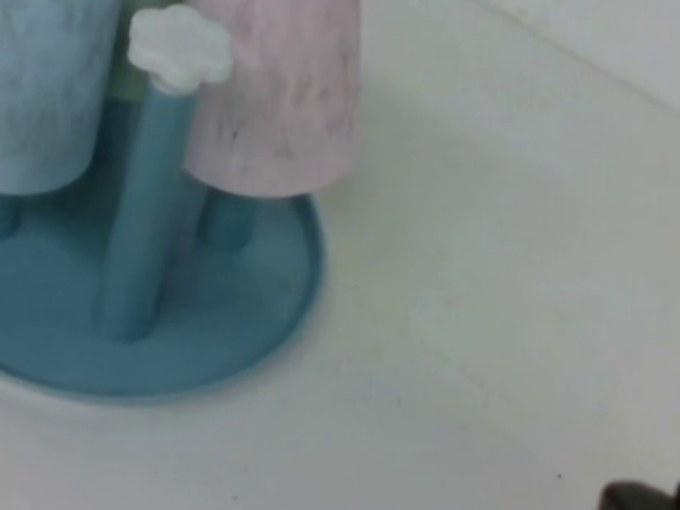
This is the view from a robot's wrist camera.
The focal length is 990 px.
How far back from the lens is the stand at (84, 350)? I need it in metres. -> Maybe 0.375 m.
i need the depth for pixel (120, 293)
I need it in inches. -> 14.4 in or so.
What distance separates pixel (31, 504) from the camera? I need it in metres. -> I'd estimate 0.333 m.
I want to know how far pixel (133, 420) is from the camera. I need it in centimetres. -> The depth is 36.6 cm.
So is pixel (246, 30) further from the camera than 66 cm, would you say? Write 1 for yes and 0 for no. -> 0
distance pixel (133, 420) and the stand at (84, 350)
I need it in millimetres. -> 34 mm
